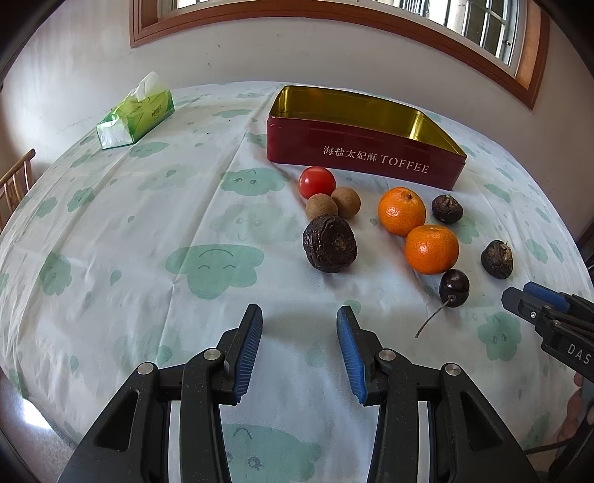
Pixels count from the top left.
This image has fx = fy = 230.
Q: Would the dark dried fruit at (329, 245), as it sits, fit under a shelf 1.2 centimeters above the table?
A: No.
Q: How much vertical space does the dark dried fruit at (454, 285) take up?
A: Around 2.2 centimeters.
